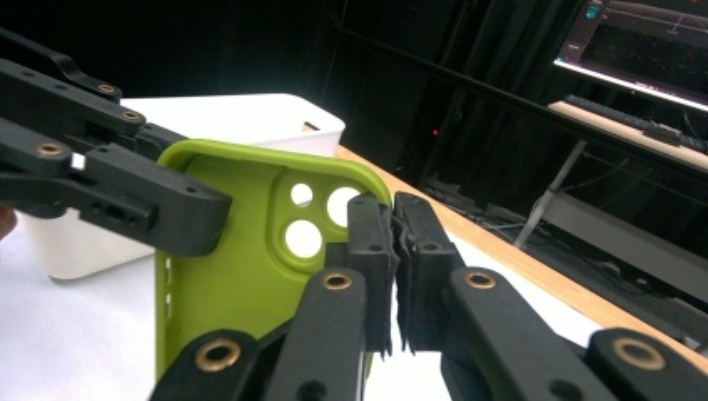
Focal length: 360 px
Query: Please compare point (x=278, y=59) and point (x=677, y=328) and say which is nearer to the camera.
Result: point (x=278, y=59)
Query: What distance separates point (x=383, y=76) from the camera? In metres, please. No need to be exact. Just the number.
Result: 1.6
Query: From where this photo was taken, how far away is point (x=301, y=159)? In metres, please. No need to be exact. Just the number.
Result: 0.1
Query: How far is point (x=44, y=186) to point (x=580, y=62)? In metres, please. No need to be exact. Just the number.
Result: 1.7
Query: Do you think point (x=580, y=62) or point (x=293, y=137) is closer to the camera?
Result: point (x=293, y=137)
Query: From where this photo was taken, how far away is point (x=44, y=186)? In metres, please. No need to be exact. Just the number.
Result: 0.1
